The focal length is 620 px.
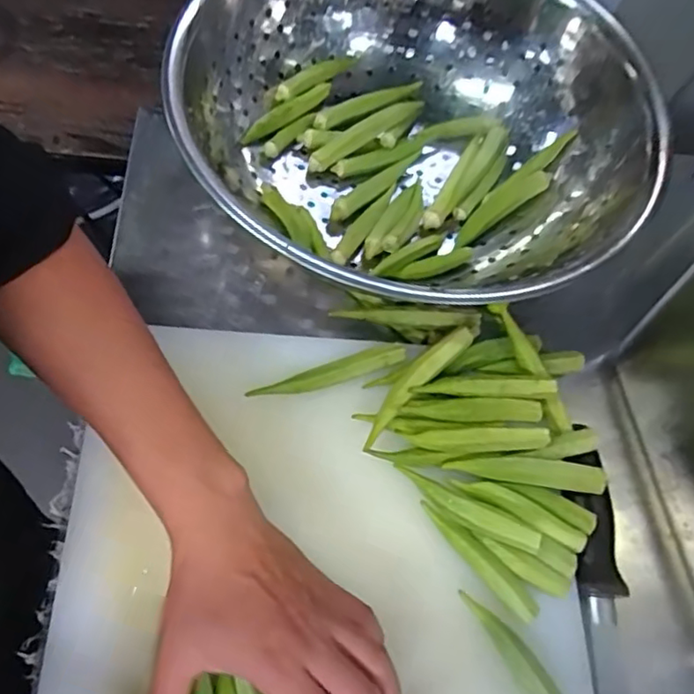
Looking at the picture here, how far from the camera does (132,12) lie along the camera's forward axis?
0.809 metres

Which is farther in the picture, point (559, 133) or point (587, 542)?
point (559, 133)

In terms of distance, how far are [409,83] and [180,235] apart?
292 mm

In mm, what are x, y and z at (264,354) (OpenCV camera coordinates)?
(-64, 6, 470)

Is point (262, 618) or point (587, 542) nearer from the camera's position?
point (262, 618)

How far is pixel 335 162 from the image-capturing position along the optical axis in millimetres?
583

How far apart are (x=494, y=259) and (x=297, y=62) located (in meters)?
0.269

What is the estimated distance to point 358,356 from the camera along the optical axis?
477 mm

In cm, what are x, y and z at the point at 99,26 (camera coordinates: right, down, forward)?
(-33.2, -42.9, 80.4)

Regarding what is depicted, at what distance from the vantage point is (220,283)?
1.727 ft

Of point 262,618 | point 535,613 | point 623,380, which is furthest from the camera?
point 623,380

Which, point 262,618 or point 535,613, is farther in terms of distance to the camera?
point 535,613

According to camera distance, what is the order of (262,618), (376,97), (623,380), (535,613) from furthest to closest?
1. (376,97)
2. (623,380)
3. (535,613)
4. (262,618)

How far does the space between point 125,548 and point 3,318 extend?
0.613 ft

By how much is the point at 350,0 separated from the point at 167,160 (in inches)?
9.49

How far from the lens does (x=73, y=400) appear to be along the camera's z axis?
35.3 centimetres

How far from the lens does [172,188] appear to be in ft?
1.814

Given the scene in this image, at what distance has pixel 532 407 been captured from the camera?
0.471m

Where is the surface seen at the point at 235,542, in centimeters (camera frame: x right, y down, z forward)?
(-6.4, 11.1, 34.3)

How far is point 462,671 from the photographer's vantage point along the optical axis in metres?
0.409

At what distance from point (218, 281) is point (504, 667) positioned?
0.355 metres

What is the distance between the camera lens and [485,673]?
1.329 feet

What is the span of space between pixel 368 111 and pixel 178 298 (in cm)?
26.9
